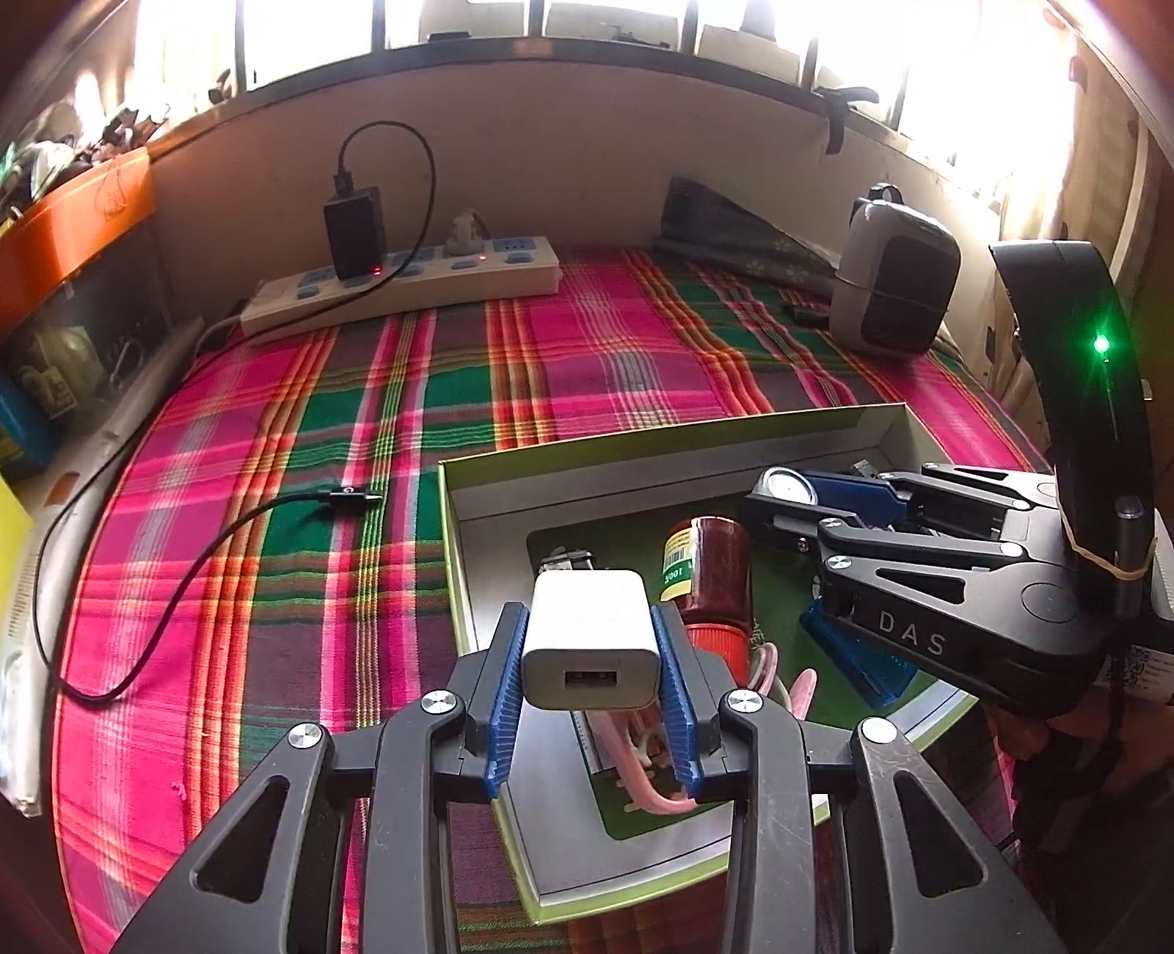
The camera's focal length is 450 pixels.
<question>If you trim the photo inward from its right edge, which gets cut off first, the black adapter or the dark red bottle at pixel (707,580)?</question>
<answer>the dark red bottle</answer>
<question>Would light from a torch held at the white charger have to travel right or left across the picture to reach the white power strip?</question>
<answer>left</answer>
<question>In the camera's image, would moving the white charger straight to the right head it toward the black adapter?</question>
<answer>no</answer>
<question>Switching sharp focus from the black adapter to the dark red bottle at pixel (707,580), should the focus distance move farther or nearer?</question>
<answer>nearer</answer>
